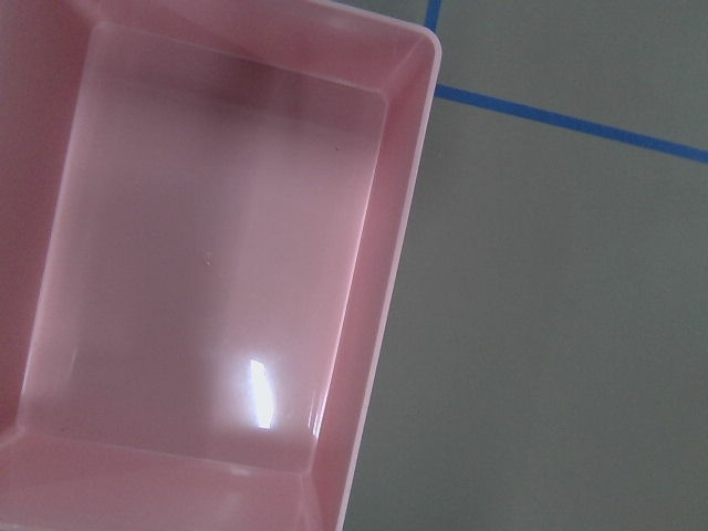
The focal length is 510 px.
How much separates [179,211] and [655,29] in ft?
1.363

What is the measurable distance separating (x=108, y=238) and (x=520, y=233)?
0.319m

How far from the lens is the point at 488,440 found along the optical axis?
422 mm

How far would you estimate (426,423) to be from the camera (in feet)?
1.361

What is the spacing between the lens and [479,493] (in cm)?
42.3

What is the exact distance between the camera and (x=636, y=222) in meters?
0.430

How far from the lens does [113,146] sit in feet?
1.231

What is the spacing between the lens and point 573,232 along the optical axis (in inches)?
16.68

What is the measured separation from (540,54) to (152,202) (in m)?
0.328

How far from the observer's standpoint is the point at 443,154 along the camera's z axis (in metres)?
0.407

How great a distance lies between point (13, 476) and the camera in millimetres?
328

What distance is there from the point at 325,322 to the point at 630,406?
27.1 centimetres

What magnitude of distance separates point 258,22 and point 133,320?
0.752 ft

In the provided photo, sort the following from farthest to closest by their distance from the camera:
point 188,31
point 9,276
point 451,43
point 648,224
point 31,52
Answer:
point 648,224 → point 451,43 → point 188,31 → point 9,276 → point 31,52

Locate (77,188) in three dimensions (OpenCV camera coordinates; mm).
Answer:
(-203, -55, 374)

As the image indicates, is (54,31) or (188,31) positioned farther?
(188,31)

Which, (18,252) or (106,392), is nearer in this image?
(18,252)

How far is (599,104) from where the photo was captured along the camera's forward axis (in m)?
0.423

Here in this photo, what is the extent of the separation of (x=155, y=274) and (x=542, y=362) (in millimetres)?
317

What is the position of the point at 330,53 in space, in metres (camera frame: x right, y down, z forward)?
(-0.017, -0.145, 0.353)

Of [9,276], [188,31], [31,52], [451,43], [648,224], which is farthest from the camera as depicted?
[648,224]

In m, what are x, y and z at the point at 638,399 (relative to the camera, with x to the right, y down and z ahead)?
(0.243, 0.117, 0.437)
